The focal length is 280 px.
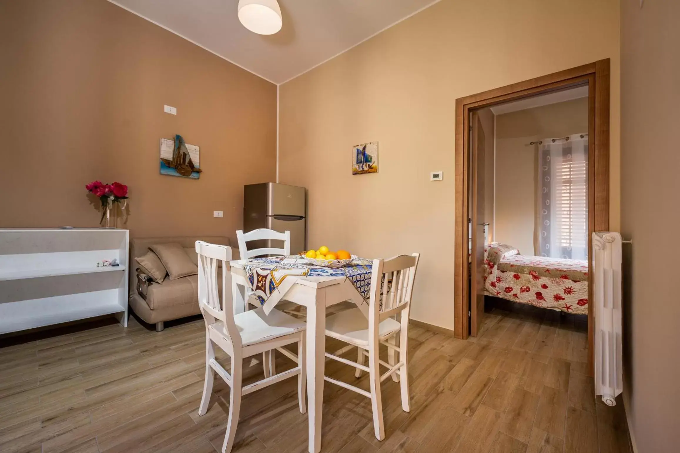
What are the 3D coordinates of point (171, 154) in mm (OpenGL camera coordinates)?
(-1967, 838, -3291)

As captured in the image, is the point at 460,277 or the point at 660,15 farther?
the point at 460,277

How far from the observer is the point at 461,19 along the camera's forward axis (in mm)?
2559

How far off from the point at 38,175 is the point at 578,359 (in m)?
4.75

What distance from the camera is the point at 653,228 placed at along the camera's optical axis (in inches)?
39.3

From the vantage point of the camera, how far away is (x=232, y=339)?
123 centimetres

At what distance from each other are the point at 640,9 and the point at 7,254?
14.2ft

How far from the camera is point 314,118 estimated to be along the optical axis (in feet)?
12.7

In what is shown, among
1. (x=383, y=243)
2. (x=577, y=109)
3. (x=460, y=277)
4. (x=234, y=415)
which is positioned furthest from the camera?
(x=577, y=109)

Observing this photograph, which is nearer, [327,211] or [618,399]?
[618,399]

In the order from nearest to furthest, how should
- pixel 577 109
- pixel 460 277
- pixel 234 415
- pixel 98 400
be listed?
pixel 234 415
pixel 98 400
pixel 460 277
pixel 577 109

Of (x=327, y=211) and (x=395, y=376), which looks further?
(x=327, y=211)

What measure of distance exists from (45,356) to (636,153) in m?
3.88

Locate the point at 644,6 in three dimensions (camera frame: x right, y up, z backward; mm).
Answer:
(1188, 858, -1101)

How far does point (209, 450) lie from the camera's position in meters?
1.26

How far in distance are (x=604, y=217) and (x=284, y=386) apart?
7.84ft

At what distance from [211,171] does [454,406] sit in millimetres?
3533

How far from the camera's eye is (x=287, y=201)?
365 cm

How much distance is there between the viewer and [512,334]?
264cm

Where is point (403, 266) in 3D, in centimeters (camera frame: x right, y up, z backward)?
(32, -20, -141)

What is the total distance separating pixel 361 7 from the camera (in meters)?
2.80

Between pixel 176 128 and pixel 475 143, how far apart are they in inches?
130

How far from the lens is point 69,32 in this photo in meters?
2.63
